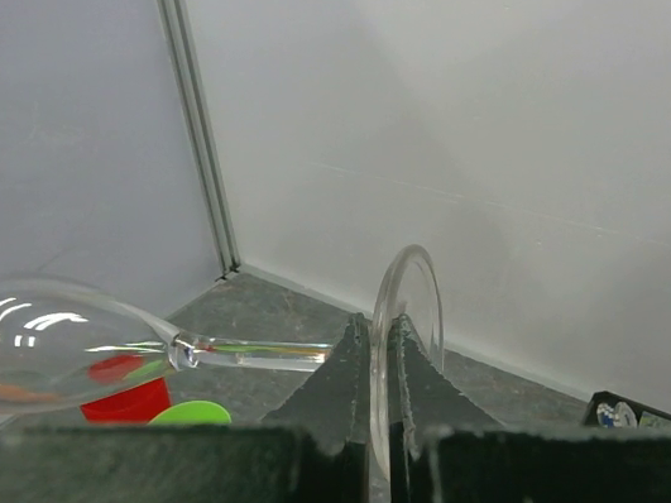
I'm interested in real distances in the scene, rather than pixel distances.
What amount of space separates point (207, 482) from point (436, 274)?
782 millimetres

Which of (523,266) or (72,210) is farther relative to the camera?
(72,210)

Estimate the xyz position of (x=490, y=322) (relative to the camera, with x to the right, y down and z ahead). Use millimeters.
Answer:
(226, 103, 772)

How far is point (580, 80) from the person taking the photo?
0.557 m

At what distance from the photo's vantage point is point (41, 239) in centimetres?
83.1

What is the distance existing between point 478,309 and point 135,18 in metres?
0.667

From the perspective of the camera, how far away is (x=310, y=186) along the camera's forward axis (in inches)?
34.89

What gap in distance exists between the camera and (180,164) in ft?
3.211

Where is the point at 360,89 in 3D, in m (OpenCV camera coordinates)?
(0.036, -0.219, 0.742)

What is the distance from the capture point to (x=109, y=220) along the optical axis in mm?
905

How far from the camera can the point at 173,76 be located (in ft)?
3.026

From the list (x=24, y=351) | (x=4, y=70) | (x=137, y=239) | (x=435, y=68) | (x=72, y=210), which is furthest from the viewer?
(x=137, y=239)

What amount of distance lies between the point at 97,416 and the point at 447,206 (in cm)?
48.1

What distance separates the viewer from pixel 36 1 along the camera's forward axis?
0.746 meters

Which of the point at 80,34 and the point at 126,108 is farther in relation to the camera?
the point at 126,108

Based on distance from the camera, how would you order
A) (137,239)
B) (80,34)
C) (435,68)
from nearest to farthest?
(435,68) → (80,34) → (137,239)

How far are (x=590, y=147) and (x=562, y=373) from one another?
0.321 metres

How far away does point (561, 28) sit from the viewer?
1.801 feet

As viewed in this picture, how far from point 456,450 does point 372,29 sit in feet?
2.374

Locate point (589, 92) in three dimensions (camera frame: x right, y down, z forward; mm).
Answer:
(270, -169, 558)

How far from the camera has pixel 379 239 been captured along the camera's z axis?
84.2 centimetres

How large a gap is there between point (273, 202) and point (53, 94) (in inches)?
13.90

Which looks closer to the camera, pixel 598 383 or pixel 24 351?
pixel 24 351
